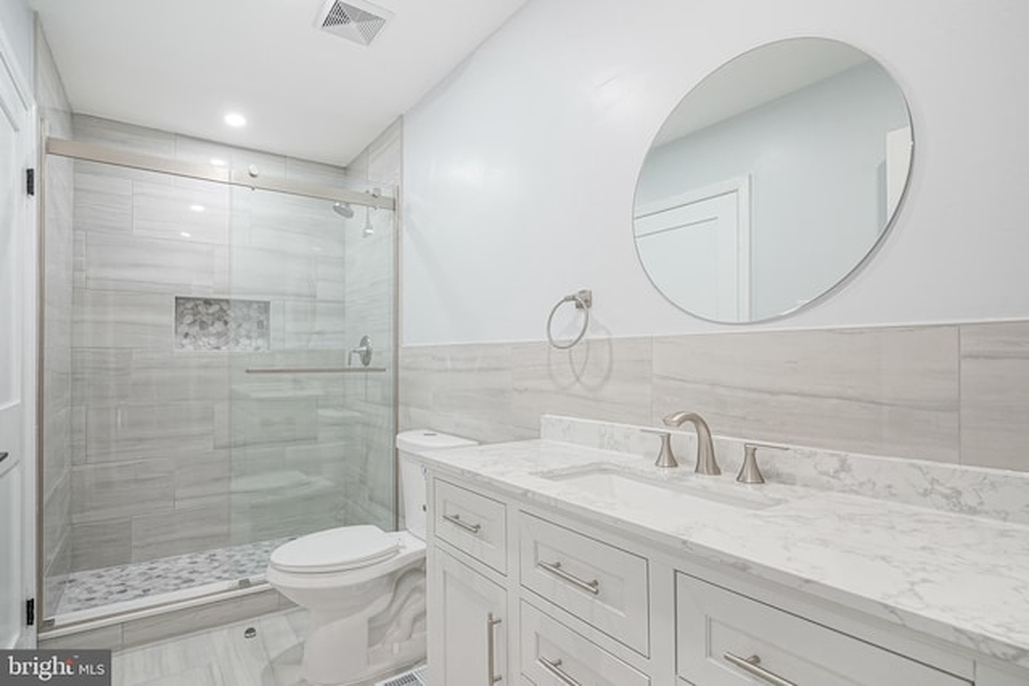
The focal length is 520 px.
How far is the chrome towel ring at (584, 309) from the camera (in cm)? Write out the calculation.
Edge pixels: (569, 294), (569, 349)
Actual size ≈ 17.7 cm
Size in the image = 349 − 294 = 55 px
Depth = focal length × actual size ÷ size in the image = 520 × 17.7 ÷ 55 = 167.3 cm
